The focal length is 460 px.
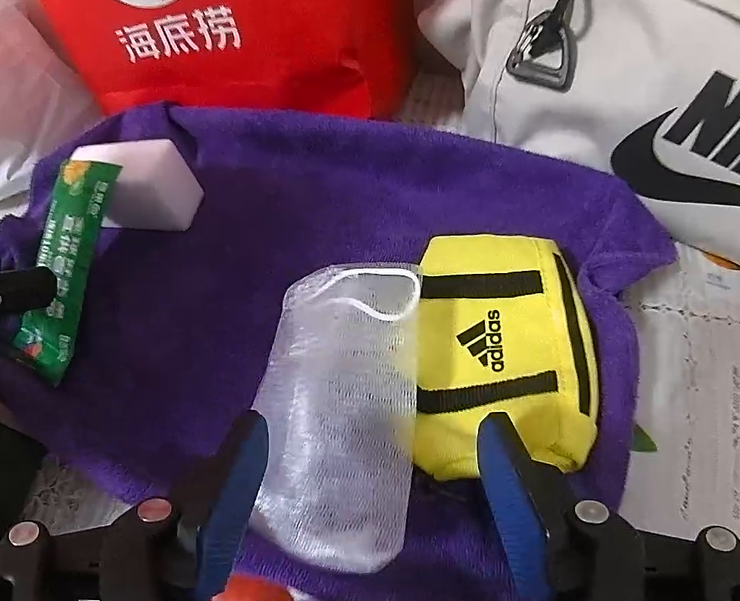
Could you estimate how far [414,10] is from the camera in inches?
10.80

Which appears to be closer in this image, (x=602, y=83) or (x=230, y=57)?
(x=602, y=83)

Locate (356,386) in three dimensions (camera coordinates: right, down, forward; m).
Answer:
(-0.005, 0.030, 0.159)

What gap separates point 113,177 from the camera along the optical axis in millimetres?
216

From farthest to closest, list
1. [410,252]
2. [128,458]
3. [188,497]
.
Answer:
[410,252]
[128,458]
[188,497]

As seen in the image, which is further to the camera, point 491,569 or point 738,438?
point 738,438

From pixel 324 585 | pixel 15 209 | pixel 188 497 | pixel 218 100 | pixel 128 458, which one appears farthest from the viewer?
pixel 15 209

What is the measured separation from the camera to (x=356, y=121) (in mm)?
235

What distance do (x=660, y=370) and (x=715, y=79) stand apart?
13.4 cm

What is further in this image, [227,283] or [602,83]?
[227,283]

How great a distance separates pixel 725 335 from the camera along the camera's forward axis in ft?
0.60

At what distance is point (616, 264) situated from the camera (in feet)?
0.56

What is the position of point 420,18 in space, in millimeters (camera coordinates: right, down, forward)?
(29, -162, 229)

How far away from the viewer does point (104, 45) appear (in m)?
0.24

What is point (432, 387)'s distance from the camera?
164mm

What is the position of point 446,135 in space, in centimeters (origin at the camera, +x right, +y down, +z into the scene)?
(3.8, -8.4, 22.2)

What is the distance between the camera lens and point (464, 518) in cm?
14.9

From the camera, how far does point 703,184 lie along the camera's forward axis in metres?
0.17

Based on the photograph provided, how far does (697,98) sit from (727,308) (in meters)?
0.11

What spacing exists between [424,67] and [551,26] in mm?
151

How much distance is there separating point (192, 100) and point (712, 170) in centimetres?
30.1

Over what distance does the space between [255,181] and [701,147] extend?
0.789ft

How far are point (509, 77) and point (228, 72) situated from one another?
15.9 cm
